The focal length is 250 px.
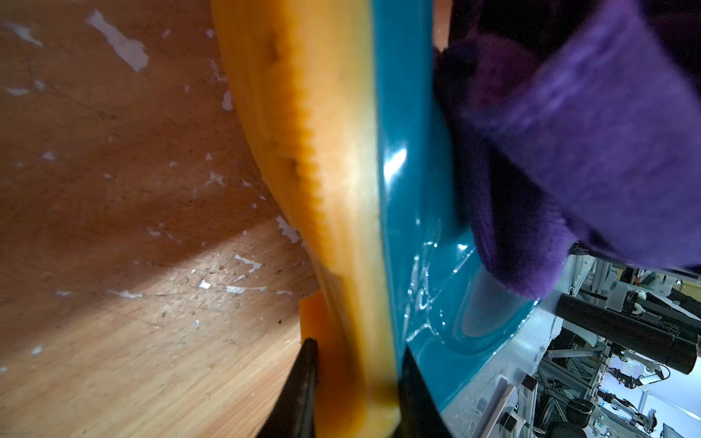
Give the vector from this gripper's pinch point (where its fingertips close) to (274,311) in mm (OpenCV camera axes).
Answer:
(-51, 9, 61)

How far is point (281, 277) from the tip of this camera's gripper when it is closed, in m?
0.076

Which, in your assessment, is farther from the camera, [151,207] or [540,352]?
[540,352]

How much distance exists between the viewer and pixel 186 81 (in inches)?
4.27

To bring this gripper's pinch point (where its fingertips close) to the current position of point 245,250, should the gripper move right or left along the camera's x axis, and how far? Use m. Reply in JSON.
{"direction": "left", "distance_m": 0.061}

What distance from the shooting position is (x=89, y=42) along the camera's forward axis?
0.295ft

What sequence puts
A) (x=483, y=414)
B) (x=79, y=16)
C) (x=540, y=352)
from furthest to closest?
(x=540, y=352) > (x=483, y=414) > (x=79, y=16)

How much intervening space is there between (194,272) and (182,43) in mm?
99

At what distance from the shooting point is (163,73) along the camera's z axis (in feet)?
0.340

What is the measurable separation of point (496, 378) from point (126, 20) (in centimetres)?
64.3

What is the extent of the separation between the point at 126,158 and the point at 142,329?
7.5 centimetres

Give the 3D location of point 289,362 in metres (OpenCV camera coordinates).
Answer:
(-0.045, 0.099, 0.172)

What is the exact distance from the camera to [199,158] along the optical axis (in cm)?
11.7

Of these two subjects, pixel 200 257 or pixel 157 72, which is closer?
pixel 157 72

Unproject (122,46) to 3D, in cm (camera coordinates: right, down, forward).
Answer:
(-9.0, -6.0, 9.5)

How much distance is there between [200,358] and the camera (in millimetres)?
136

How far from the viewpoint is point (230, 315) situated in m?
0.141

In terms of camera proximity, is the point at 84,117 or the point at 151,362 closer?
the point at 84,117

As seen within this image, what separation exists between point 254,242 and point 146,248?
1.87 inches

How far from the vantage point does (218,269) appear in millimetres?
132

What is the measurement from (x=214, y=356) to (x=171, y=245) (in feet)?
0.219

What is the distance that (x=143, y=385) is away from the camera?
122 mm

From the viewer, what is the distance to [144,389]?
4.80 inches

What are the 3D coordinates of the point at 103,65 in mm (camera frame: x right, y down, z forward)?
(-95, -52, 93)

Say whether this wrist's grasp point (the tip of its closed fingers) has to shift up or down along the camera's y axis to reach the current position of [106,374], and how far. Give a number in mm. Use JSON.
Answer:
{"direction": "down", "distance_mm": 19}

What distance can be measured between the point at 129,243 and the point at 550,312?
0.850m

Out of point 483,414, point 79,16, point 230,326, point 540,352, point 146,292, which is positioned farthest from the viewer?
point 540,352
